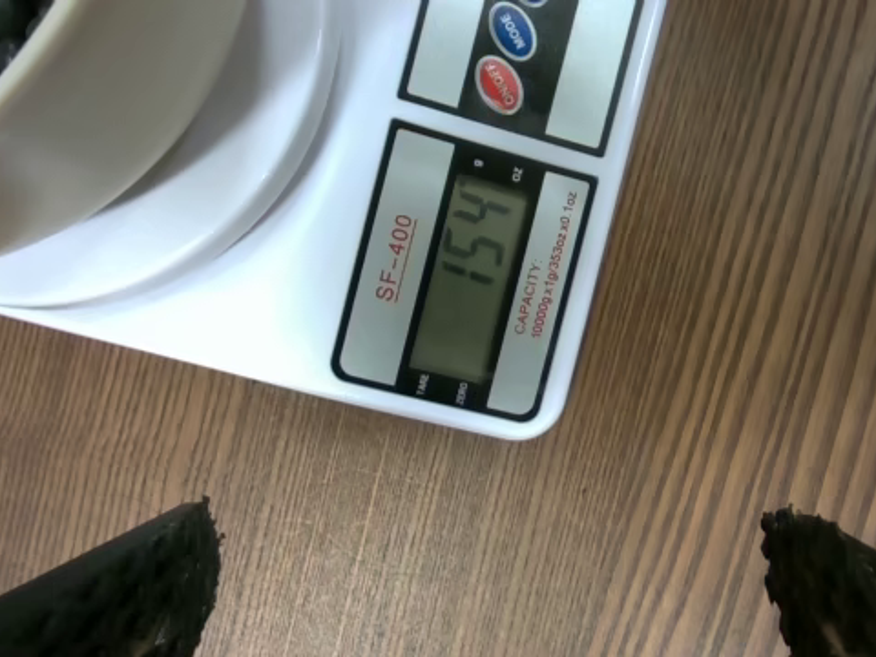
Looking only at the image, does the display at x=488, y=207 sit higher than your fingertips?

yes

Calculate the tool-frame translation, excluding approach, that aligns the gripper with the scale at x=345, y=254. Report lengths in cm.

4.0 centimeters left; 2.3 centimeters up

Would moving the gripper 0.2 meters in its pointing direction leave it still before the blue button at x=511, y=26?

no

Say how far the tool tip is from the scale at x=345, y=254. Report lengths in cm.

8.6 centimeters

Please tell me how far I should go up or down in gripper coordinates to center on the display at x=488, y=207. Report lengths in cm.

3.3 centimeters up

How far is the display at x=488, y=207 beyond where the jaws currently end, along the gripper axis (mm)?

81 millimeters

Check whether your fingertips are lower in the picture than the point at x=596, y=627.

no

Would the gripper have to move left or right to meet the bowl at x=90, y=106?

left

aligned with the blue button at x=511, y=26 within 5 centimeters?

no

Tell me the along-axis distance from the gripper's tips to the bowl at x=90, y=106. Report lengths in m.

0.015 meters

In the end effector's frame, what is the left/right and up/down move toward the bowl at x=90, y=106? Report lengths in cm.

5.6 centimeters left; 6.4 centimeters up

